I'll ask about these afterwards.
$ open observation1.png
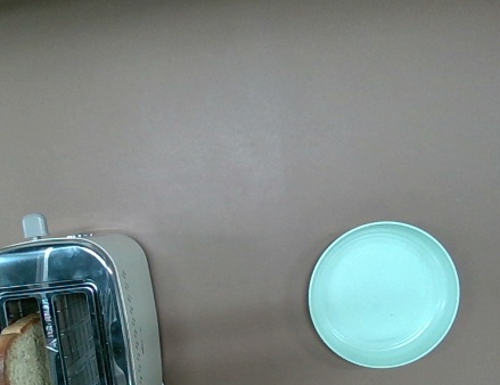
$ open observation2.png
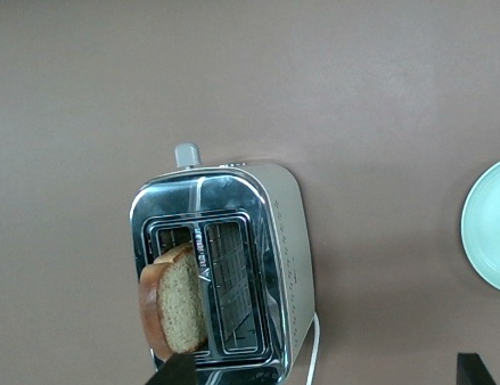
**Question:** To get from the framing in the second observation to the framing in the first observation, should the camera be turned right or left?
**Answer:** Right.

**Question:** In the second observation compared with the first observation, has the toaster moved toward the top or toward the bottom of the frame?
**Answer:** Toward the top.

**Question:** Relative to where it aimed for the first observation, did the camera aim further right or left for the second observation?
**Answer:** Left.

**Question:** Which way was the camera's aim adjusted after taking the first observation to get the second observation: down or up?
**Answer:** Down.

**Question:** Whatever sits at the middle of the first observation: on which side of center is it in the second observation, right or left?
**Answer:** Right.

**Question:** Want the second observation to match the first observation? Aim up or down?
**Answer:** Up.

